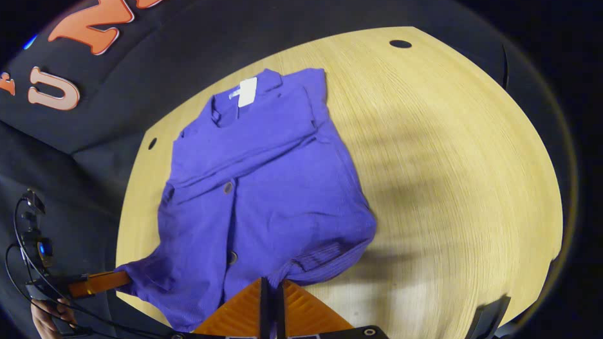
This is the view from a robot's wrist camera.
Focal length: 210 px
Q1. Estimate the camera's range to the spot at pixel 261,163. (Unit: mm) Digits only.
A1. 301

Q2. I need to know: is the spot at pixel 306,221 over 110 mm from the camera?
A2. Yes.

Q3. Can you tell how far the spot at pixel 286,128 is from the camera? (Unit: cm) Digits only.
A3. 31.3

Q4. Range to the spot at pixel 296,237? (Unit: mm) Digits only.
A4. 233

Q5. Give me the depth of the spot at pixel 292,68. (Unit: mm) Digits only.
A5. 438

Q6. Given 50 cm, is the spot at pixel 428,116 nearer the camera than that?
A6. Yes.

